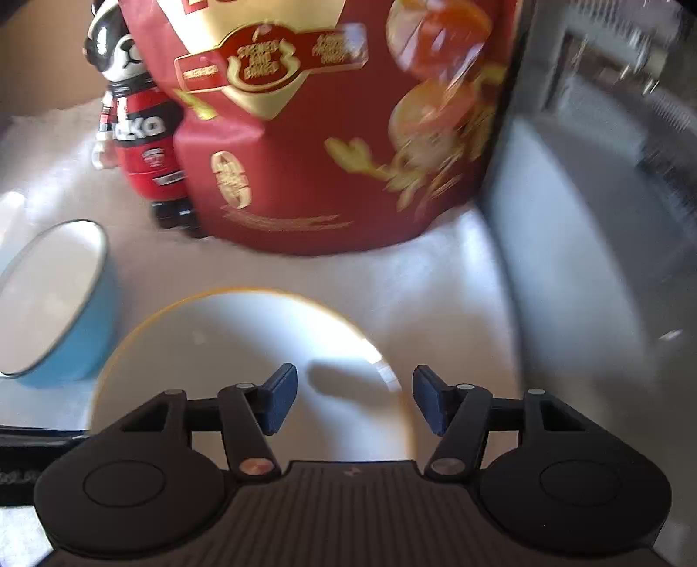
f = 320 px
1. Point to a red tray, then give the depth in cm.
I can't see the red tray here.
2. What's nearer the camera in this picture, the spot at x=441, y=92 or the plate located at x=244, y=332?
the plate located at x=244, y=332
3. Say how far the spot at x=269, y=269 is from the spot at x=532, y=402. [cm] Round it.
21 centimeters
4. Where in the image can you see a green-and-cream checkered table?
There isn't a green-and-cream checkered table in this view.
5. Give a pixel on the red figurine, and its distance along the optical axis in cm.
x=144, y=144, 18 centimeters
